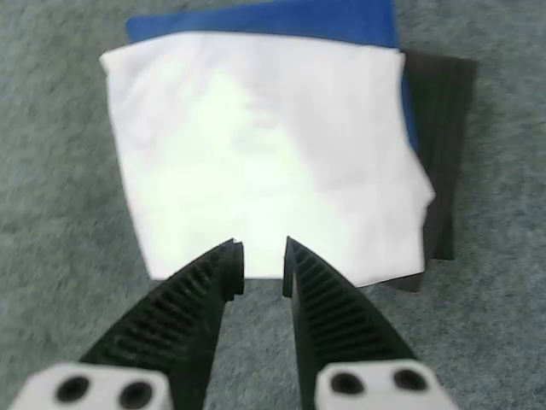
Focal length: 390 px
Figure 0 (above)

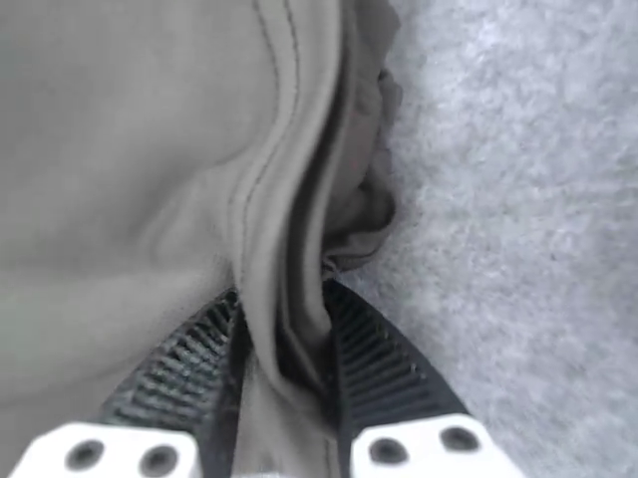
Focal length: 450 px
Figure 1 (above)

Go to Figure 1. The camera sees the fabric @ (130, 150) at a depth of 12 centimeters.
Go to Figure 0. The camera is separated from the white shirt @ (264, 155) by 25 centimeters.
